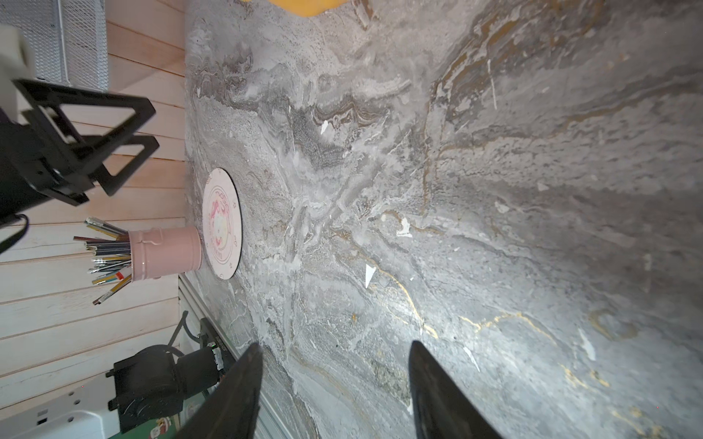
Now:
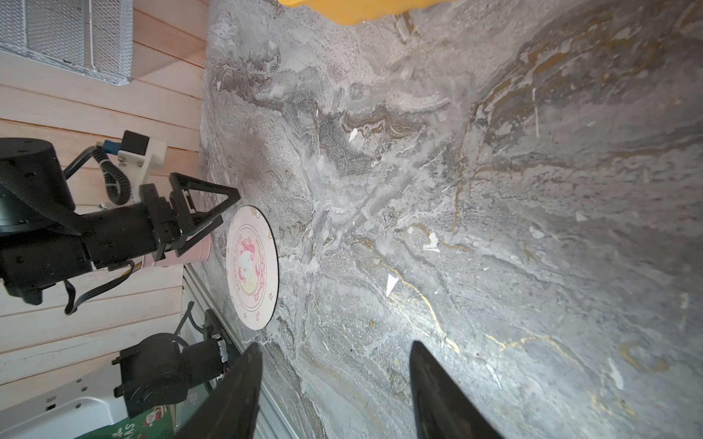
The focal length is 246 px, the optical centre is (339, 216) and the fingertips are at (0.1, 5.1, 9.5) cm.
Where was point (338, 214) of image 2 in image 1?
[316, 208]
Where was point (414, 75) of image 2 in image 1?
[376, 60]
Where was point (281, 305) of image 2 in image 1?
[269, 306]
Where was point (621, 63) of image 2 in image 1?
[569, 25]
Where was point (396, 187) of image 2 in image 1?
[367, 176]
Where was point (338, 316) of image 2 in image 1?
[322, 312]
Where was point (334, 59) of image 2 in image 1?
[301, 53]
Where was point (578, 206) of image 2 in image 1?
[539, 175]
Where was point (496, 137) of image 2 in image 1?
[457, 114]
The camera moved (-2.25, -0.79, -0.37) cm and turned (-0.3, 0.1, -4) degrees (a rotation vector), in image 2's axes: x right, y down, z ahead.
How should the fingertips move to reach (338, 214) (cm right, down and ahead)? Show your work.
In image 1: (316, 208)
Lens distortion: small
With the camera's turn undone = (316, 208) rotated by (0.3, -0.1, 4) degrees = (316, 205)
Disparity in x = 316 − 338 = -22 px
Pixels from centre = 316 − 339 = -23 px
Depth = (focal length × move right − pixels from centre × move ahead) ÷ disparity = (246 × (-2.25) − (-23) × (-0.37)) ÷ (-22) = (-553.5 − 8.51) ÷ (-22) = -562.01 ÷ (-22) = 25.5 cm
Right of the camera = (x − centre x) × depth ÷ focal length = (338 − 339) × 25.5 ÷ 246 = -0.1 cm
Down from the camera = (y − centre y) × depth ÷ focal length = (214 − 216) × 25.5 ÷ 246 = -0.2 cm
Offset = (right, down, depth) − fingertips = (-0.1, -0.2, 25.5) − (0.1, 5.1, 9.5) = (-0.2, -5.3, 16.0) cm
Is that point where the fingertips would close? no
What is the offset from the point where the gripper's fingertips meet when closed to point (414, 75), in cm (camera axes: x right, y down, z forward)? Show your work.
In image 1: (376, 60)
Lens distortion: small
With the camera's turn undone = (376, 60) rotated by (0.3, -0.1, 4) degrees = (387, 61)
Disparity in x = 387 − 414 = -27 px
Pixels from centre = 387 − 339 = 48 px
Depth = (focal length × move right − pixels from centre × move ahead) ÷ disparity = (246 × (-2.25) − 48 × (-0.37)) ÷ (-27) = (-553.5 − (-17.76)) ÷ (-27) = -535.74 ÷ (-27) = 19.8 cm
Right of the camera ≈ 6.1 cm
Down from the camera ≈ -10.6 cm
Offset = (right, down, depth) − fingertips = (6.1, -10.6, 19.8) − (0.1, 5.1, 9.5) = (6.0, -15.7, 10.3) cm
Is that point where the fingertips would close? no
